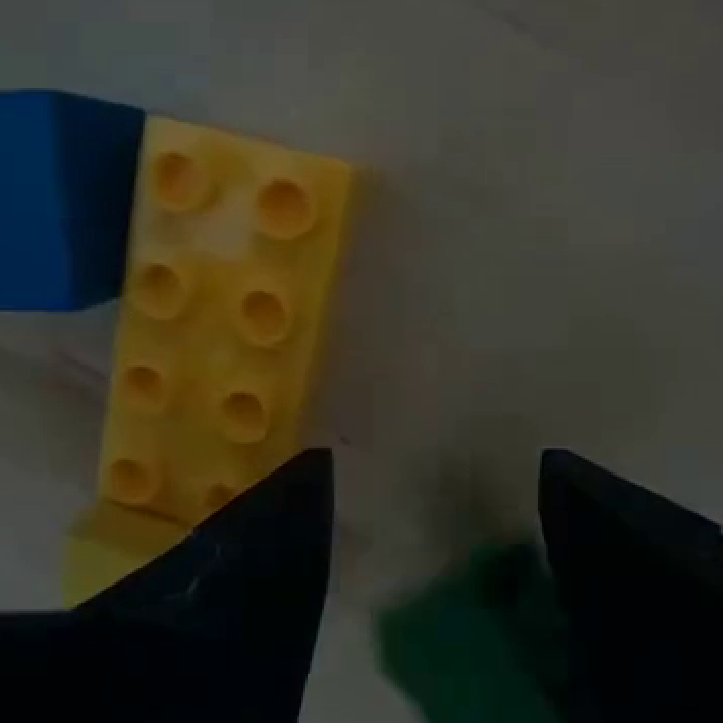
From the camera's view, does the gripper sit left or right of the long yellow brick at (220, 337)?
Right
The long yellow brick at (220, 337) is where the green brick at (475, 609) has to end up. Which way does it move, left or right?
Left
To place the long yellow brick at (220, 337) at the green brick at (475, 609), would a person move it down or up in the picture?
Down
